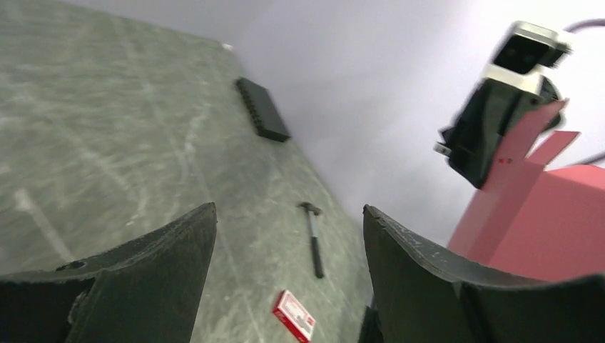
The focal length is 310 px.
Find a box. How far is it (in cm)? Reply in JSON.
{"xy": [290, 312], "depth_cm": 42.8}
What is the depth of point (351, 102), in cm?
80.5
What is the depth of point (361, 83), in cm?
78.4
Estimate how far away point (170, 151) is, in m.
0.449
